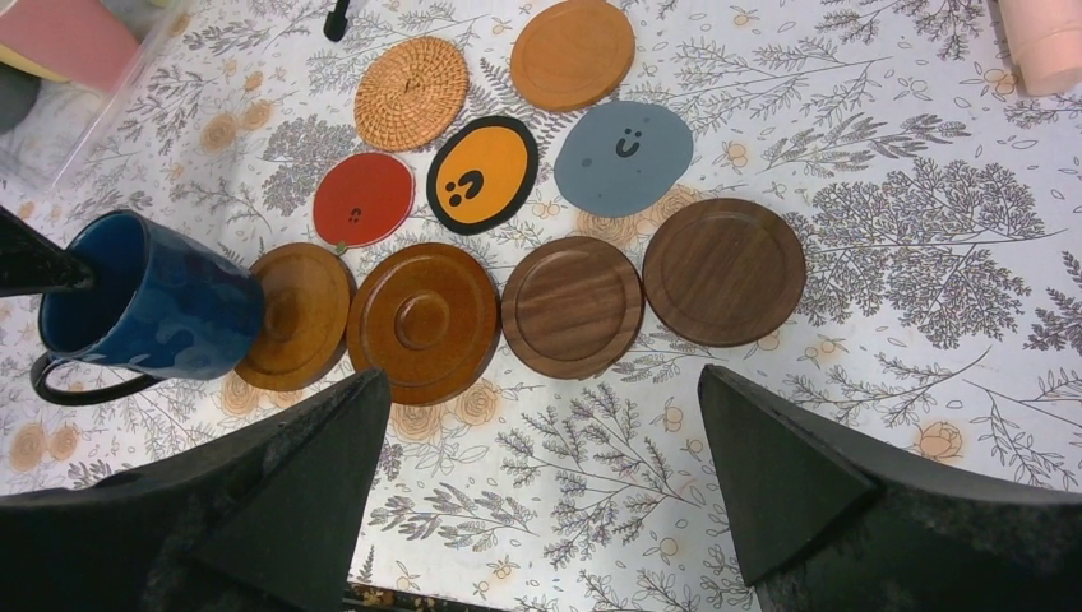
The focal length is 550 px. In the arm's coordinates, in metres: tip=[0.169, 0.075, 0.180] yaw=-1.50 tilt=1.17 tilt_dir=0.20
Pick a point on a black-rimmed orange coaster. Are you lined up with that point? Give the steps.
Black-rimmed orange coaster: at (482, 172)
Where the gripper would land if it went straight down: (639, 427)
Offset right in the picture ≈ -0.100 m
Offset up in the picture ≈ 0.177 m
Picture right, in the arm's axes = (cos(yaw), sin(yaw)) = (cos(-1.50), sin(-1.50)) = (0.071, -0.997)
Picture up, in the arm's axes = (-sin(yaw), cos(yaw)) = (0.997, 0.071)
Move = offset right × picture right + offset up × picture up = -0.100 × (0.071, -0.997) + 0.177 × (0.997, 0.071) = (0.169, 0.112) m
New position = tip + move = (0.169, 0.075) + (0.169, 0.112) = (0.338, 0.187) m
Length of the move = √(0.169² + 0.112²) = 0.203 m
Lined up (within 0.02 m)? 0.203 ≥ 0.02, so no
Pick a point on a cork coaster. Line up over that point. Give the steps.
Cork coaster: at (411, 92)
Where the gripper would land if it went straight down: (639, 427)
Offset right in the picture ≈ -0.161 m
Offset up in the picture ≈ 0.256 m
Picture right, in the arm's axes = (cos(yaw), sin(yaw)) = (cos(-1.50), sin(-1.50)) = (0.071, -0.997)
Picture up, in the arm's axes = (-sin(yaw), cos(yaw)) = (0.997, 0.071)
Move = offset right × picture right + offset up × picture up = -0.161 × (0.071, -0.997) + 0.256 × (0.997, 0.071) = (0.244, 0.179) m
New position = tip + move = (0.169, 0.075) + (0.244, 0.179) = (0.413, 0.254) m
Length of the move = √(0.244² + 0.179²) = 0.303 m
Lined up already (within 0.02 m)? 0.303 ≥ 0.02, so no
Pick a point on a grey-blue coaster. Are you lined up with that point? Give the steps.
Grey-blue coaster: at (625, 153)
Where the gripper would land if it went straight down: (639, 427)
Offset right in the picture ≈ 0.000 m
Offset up in the picture ≈ 0.175 m
Picture right, in the arm's axes = (cos(yaw), sin(yaw)) = (cos(-1.50), sin(-1.50)) = (0.071, -0.997)
Picture up, in the arm's axes = (-sin(yaw), cos(yaw)) = (0.997, 0.071)
Move = offset right × picture right + offset up × picture up = 0.000 × (0.071, -0.997) + 0.175 × (0.997, 0.071) = (0.174, 0.012) m
New position = tip + move = (0.169, 0.075) + (0.174, 0.012) = (0.343, 0.087) m
Length of the move = √(0.174² + 0.012²) = 0.174 m
Lined up (within 0.02 m)? 0.174 ≥ 0.02, so no
